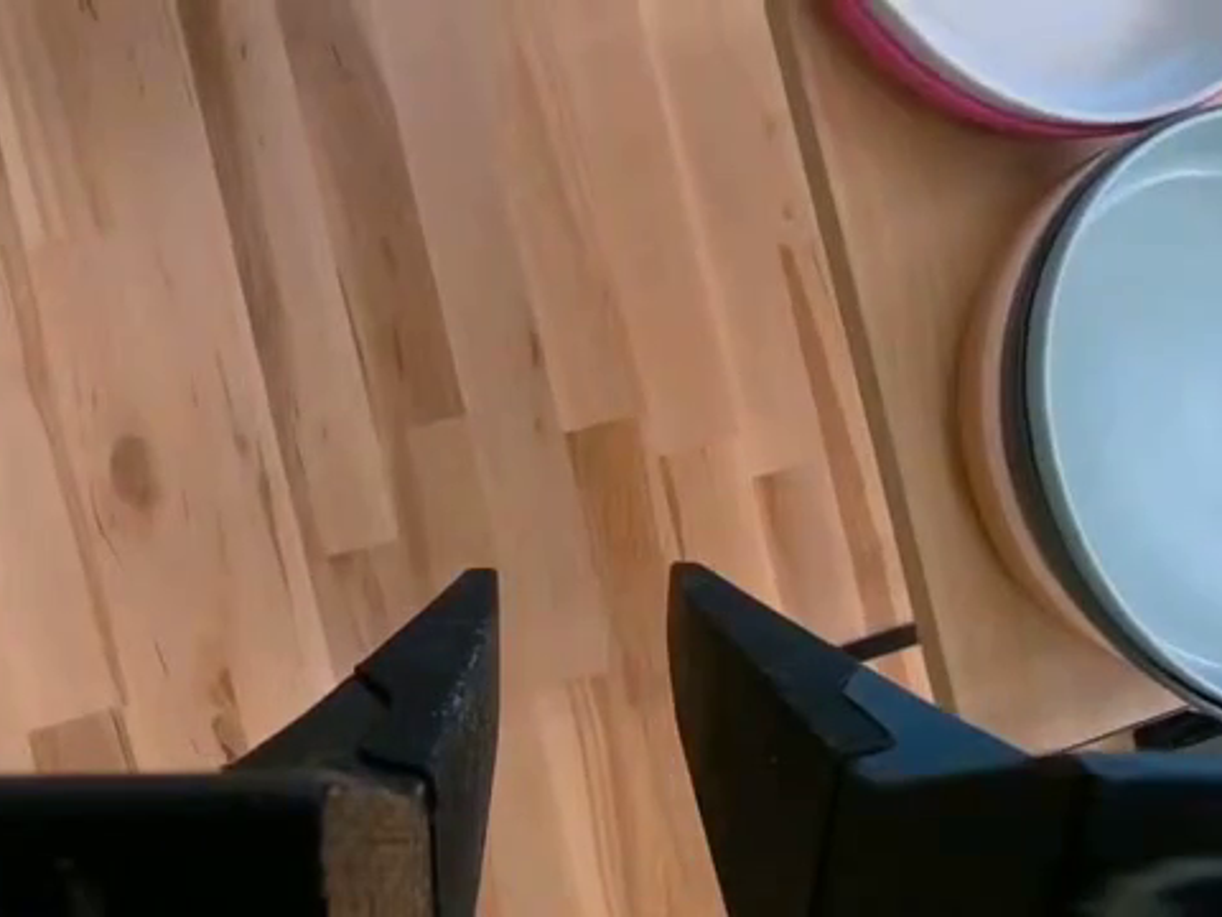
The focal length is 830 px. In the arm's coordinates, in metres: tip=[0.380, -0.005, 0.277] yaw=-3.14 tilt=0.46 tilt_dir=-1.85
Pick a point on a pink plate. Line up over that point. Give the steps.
Pink plate: at (879, 42)
Going straight down, the gripper lands at: (444, 546)
Offset right in the picture ≈ 0.121 m
Offset up in the picture ≈ 0.159 m
Picture right, in the arm's axes = (cos(yaw), sin(yaw)) = (cos(-3.14), sin(-3.14)) = (-1.000, -0.002)
Picture up, in the arm's axes = (-sin(yaw), cos(yaw)) = (0.002, -1.000)
Move = offset right × picture right + offset up × picture up = 0.121 × (-1.000, -0.002) + 0.159 × (0.002, -1.000) = (-0.121, -0.159) m
Goal = tip + move = (0.380, -0.005) + (-0.121, -0.159) = (0.259, -0.164) m
Distance to move = √((-0.121)² + (-0.159)²) = 0.200 m
Lined up before the move (within 0.02 m)? 0.200 ≥ 0.02, so no
